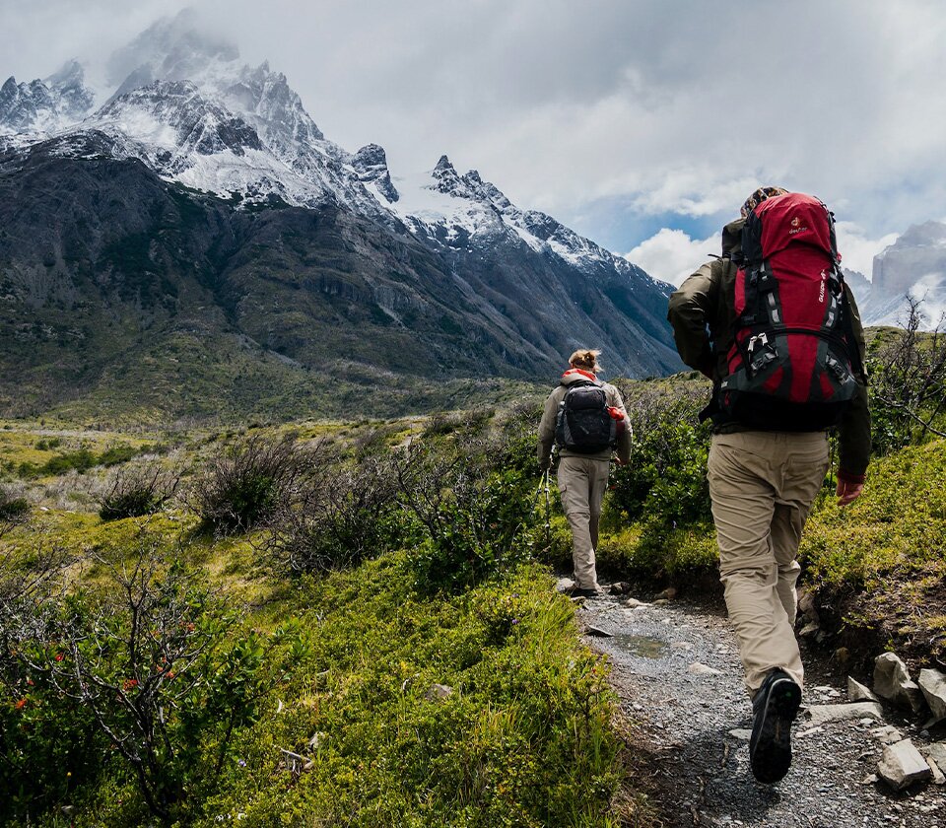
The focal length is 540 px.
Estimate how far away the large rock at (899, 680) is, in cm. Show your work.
Edges: (880, 654), (914, 713)
True size: about 37.7 cm
Size in pixels = sqrt((914 - 880)^2 + (713 - 654)^2) = 68 px
Distance from the camera = focal length * true size / size in pixels = 540 * 37.7 / 68 = 299.4 cm
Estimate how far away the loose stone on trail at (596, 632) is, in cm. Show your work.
Edges: (584, 630), (612, 635)
True size: about 24.0 cm
Size in pixels = sqrt((612 - 584)^2 + (635 - 630)^2) = 28 px
Distance from the camera = focal length * true size / size in pixels = 540 * 24.0 / 28 = 462.9 cm
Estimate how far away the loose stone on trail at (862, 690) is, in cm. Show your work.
Edges: (846, 680), (878, 700)
True size: about 21.7 cm
Size in pixels = sqrt((878 - 846)^2 + (700 - 680)^2) = 38 px
Distance from the camera = focal length * true size / size in pixels = 540 * 21.7 / 38 = 308.4 cm
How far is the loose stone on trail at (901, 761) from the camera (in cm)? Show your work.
Edges: (878, 776), (924, 757)
True size: about 21.9 cm
Size in pixels = sqrt((924 - 878)^2 + (776 - 757)^2) = 50 px
Distance from the camera = focal length * true size / size in pixels = 540 * 21.9 / 50 = 236.5 cm
